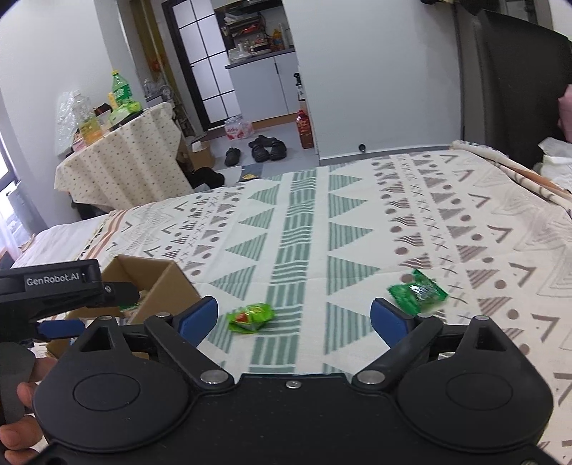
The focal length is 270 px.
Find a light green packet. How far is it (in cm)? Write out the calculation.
Position in the image: (250, 316)
Edge pixels: (246, 305), (255, 332)
Size in pixels = √((255 − 246)² + (332 − 305)²) = 28 px
Physical size ≈ 3.4 cm
Depth = focal length × physical size ÷ size in pixels = 270 × 3.4 ÷ 28 = 32.8 cm
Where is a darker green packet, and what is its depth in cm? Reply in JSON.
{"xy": [418, 292], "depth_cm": 26.5}
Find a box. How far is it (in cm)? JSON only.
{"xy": [161, 283], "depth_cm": 26.9}
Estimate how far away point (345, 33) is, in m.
1.10
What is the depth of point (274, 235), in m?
0.46
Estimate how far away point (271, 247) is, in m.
0.43
